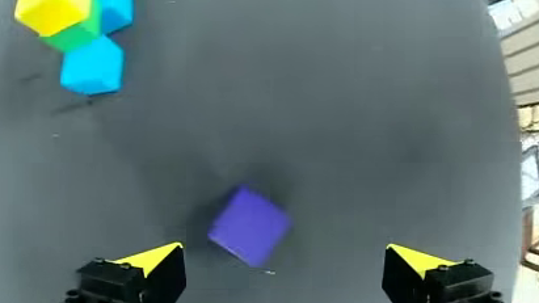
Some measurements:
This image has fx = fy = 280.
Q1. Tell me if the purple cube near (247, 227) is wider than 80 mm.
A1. No.

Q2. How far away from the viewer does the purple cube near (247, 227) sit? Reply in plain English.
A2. The depth at the purple cube near (247, 227) is 134 mm.

